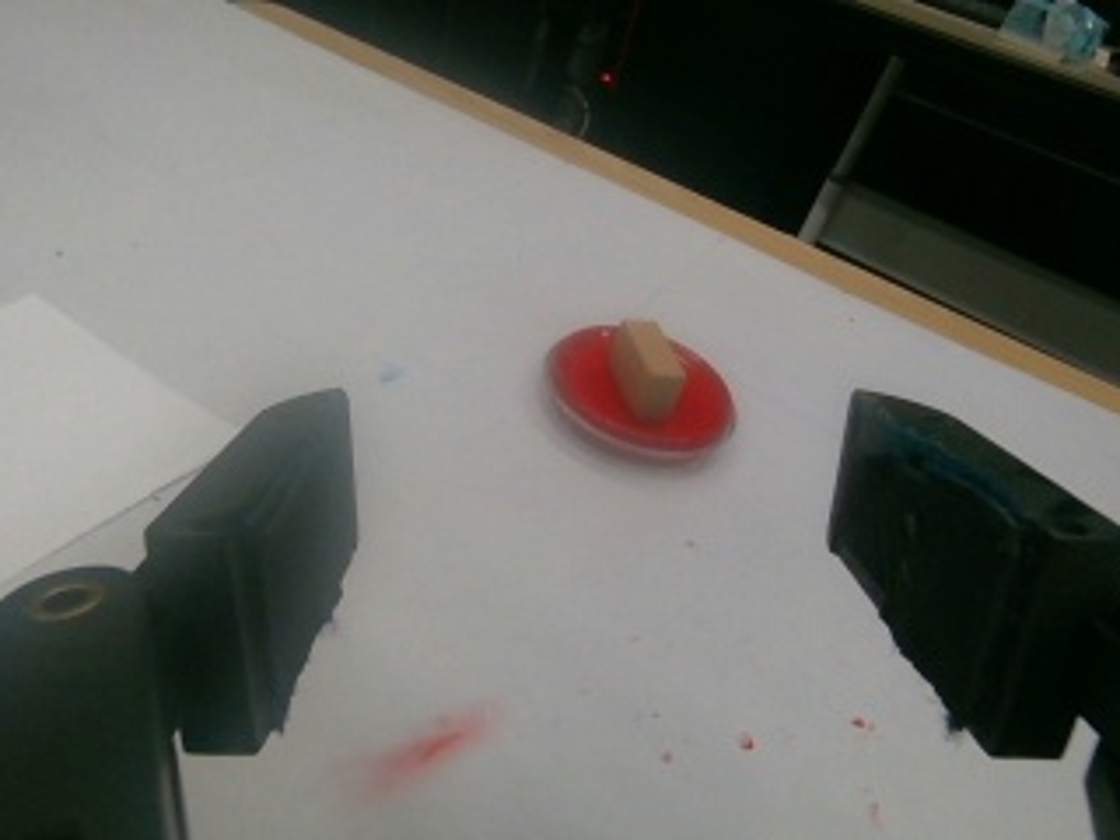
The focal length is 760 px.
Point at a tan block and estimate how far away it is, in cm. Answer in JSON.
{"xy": [642, 369], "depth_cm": 28.2}
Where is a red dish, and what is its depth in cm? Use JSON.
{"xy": [589, 400], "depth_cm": 29.0}
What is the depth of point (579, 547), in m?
0.253
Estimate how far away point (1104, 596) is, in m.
0.067
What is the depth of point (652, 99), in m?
1.788
